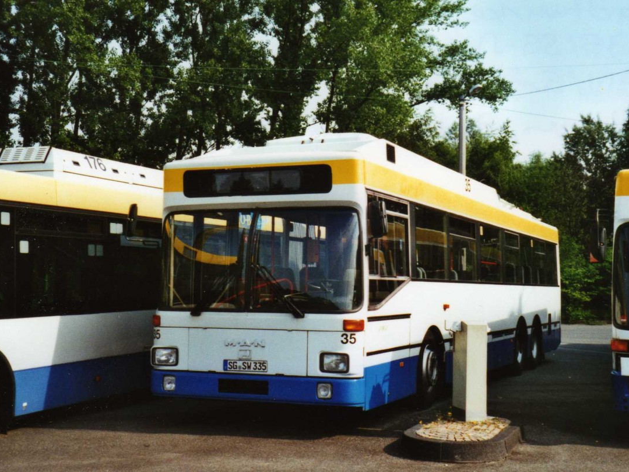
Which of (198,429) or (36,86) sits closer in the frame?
(198,429)

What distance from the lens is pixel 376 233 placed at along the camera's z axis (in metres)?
8.83

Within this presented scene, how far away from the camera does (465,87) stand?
3728 cm

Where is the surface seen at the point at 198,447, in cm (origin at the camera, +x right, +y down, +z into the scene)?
(-115, 209, 857)

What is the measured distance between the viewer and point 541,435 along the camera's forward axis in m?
9.33

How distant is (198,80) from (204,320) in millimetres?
23445

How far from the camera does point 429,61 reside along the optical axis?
3661cm

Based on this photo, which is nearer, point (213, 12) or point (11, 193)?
point (11, 193)

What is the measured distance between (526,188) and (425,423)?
4398 centimetres

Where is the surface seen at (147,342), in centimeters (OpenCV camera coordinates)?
(-223, 142, 1158)

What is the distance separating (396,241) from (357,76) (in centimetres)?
2174

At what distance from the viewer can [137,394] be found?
42.0 ft

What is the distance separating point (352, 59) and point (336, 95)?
9.39 feet

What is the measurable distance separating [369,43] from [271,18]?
17.3 feet

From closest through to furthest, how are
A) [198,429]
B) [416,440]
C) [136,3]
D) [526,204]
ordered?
[416,440], [198,429], [136,3], [526,204]

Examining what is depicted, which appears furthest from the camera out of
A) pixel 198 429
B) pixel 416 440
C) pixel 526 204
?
pixel 526 204

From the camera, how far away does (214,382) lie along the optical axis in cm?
911

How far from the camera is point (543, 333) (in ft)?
59.4

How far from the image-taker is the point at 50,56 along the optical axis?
31044mm

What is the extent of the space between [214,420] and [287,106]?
2409cm

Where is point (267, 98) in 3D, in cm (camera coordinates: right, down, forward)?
(-176, -518, 3269)

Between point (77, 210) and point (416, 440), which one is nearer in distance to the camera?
point (416, 440)

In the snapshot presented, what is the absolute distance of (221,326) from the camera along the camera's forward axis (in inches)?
359
